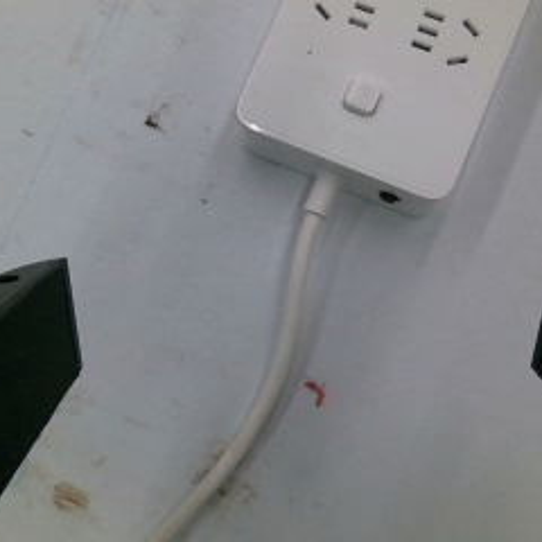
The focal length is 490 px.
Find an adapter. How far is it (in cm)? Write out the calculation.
Position in the image: (362, 102)
Edge pixels: (272, 30), (482, 113)
Apparent size = √((482 − 272)² + (113 − 30)²) = 226 px
True size ≈ 8.5 cm
Distance = focal length × true size / apparent size = 490 × 8.5 / 226 = 18.4 cm
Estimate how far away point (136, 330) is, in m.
0.210
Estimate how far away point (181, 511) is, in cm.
19.9
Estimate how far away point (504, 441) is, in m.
0.195
